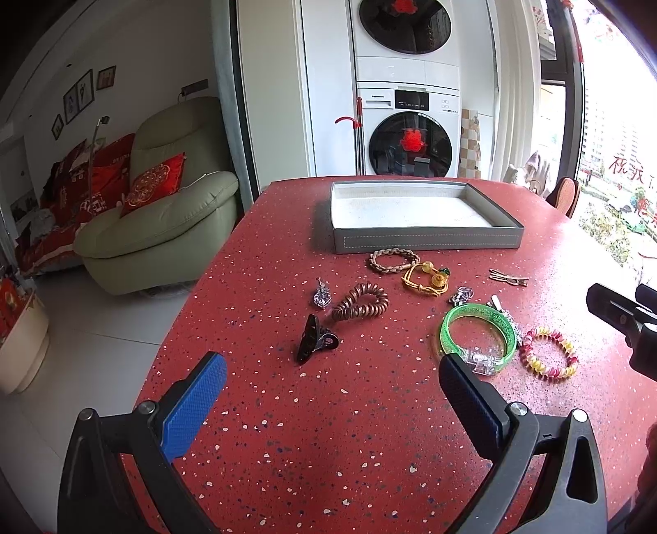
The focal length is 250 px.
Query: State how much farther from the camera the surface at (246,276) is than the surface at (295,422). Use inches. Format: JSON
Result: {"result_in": 6.0}
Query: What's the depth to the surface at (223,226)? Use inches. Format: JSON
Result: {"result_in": 40.4}
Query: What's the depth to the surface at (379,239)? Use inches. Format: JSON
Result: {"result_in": 12.4}
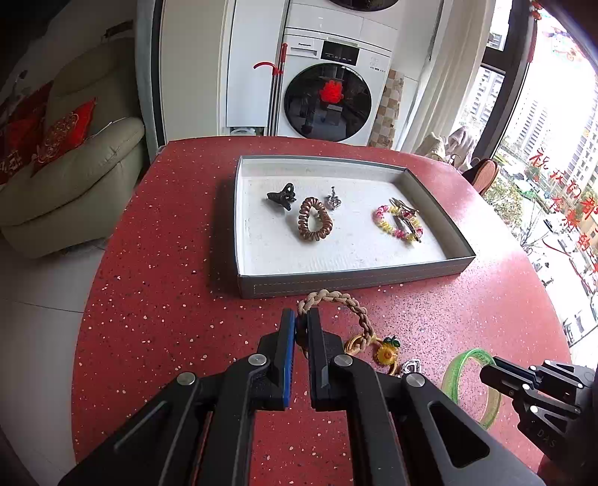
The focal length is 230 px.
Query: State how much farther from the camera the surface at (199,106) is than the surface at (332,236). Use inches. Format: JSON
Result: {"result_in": 19.0}
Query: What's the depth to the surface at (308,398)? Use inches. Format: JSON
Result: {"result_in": 6.2}
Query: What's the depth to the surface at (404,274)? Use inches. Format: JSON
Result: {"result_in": 8.9}
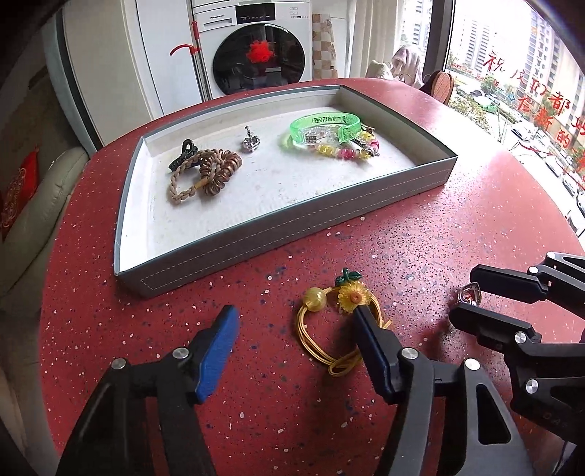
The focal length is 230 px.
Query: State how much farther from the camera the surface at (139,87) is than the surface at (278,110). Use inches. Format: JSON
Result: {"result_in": 10.8}
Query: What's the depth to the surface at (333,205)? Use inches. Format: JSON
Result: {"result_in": 5.6}
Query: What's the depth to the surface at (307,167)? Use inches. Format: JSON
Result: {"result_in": 7.8}
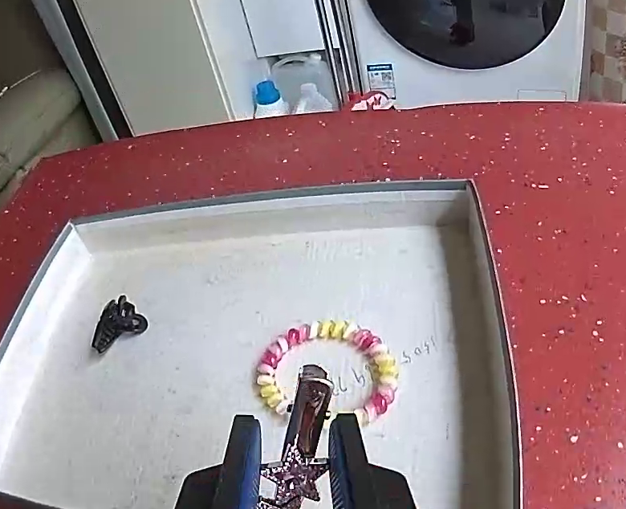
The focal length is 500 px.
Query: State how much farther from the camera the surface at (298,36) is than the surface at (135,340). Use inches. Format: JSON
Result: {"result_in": 37.1}
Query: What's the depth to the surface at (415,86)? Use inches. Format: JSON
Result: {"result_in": 49.2}
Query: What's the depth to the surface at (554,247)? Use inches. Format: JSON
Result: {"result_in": 11.4}
